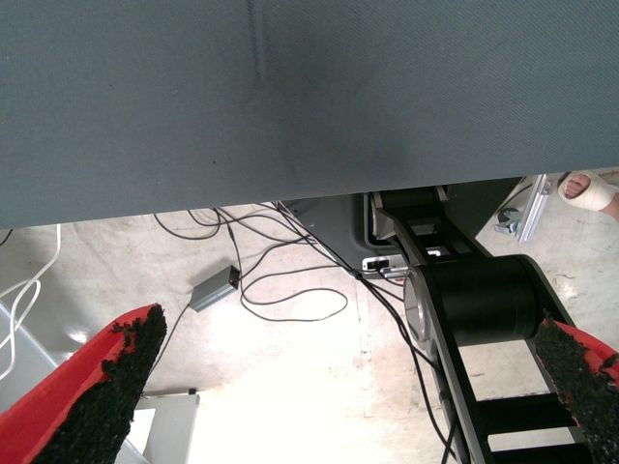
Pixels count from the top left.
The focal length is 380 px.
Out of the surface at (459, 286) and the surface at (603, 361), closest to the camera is the surface at (603, 361).
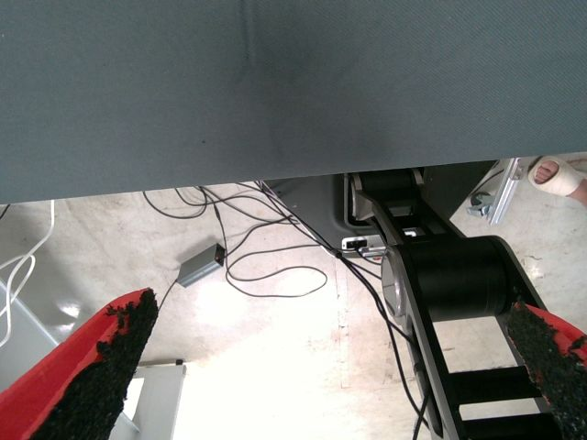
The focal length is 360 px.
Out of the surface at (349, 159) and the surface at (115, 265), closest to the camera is the surface at (349, 159).
